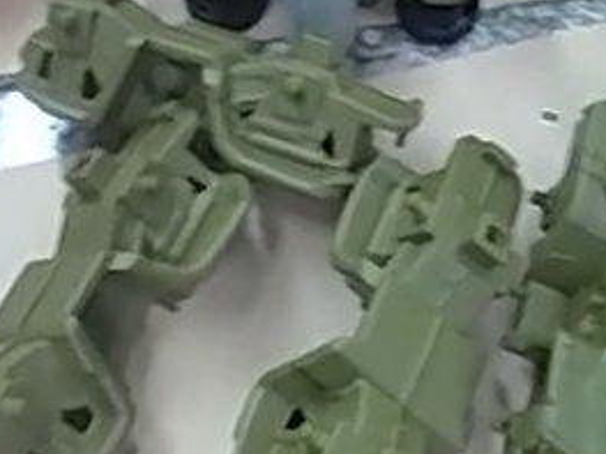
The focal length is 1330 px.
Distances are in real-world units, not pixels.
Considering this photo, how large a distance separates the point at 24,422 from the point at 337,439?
12.4 cm

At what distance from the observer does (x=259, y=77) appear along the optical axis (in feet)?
1.990

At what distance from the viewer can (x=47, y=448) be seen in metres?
0.531

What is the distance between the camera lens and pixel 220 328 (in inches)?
24.44

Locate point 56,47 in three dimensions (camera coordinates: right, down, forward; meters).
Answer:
(-0.118, -0.086, 0.634)

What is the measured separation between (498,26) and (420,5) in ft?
0.145

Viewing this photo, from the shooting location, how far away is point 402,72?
69.9 cm

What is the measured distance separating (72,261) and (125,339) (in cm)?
5.3

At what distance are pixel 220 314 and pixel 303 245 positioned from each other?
0.174 ft

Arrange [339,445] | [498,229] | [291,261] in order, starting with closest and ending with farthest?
[339,445] < [498,229] < [291,261]

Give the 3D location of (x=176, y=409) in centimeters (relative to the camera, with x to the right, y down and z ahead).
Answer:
(-5.7, 8.2, 60.1)

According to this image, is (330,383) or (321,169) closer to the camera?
(330,383)

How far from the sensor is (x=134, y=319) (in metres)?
0.592

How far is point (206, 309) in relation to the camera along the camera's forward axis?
0.626 m

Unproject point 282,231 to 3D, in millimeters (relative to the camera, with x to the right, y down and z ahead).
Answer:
(-10, 2, 643)

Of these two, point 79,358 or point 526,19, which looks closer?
point 79,358

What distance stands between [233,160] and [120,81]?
7.3 centimetres

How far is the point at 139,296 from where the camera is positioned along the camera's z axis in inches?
23.18

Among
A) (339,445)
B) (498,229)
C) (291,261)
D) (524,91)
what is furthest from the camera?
(524,91)

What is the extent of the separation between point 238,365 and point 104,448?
0.295 feet

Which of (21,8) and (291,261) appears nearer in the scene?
(291,261)

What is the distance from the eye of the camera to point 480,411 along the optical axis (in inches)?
23.12

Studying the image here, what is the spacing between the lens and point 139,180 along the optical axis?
0.571 m
